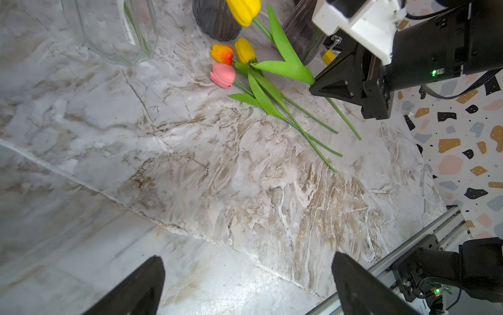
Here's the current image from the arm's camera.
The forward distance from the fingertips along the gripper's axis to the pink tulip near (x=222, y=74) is 27.3 cm.
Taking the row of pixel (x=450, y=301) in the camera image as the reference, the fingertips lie above it.
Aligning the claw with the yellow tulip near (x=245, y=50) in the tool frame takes 0.5 cm to the left and 11.5 cm up.
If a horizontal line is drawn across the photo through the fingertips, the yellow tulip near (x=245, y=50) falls above it.
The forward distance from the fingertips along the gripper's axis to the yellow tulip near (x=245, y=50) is 30.9 cm.
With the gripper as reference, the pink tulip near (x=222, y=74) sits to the left.
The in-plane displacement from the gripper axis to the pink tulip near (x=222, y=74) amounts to 4.4 cm to the left and 7.9 cm up.
